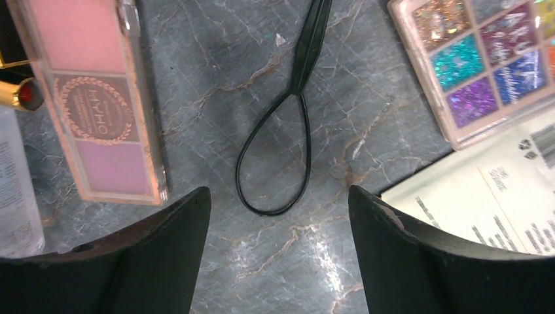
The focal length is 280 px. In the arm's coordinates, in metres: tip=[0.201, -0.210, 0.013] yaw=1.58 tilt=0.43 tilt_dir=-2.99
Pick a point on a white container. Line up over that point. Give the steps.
White container: pixel (21, 235)
Spot straight below the gripper: (279, 187)
Gap right in the picture: about -0.140 m
Gap up in the picture: about -0.023 m
Picture right, in the arm's axes = (cos(yaw), sin(yaw)) = (cos(1.58), sin(1.58)) = (-0.009, 1.000)
Picture up, in the arm's axes = (-sin(yaw), cos(yaw)) = (-1.000, -0.009)
Move = gap right * picture right + gap up * picture up = -0.140 * (-0.009, 1.000) + (-0.023) * (-1.000, -0.009) = (0.024, -0.140) m
New position = tip + move = (0.201, -0.210) + (0.024, -0.140) = (0.225, -0.350) m
Length of the move = sqrt(0.024^2 + (-0.140)^2) = 0.142 m
Lined up already (within 0.02 m)? 0.142 >= 0.02, so no
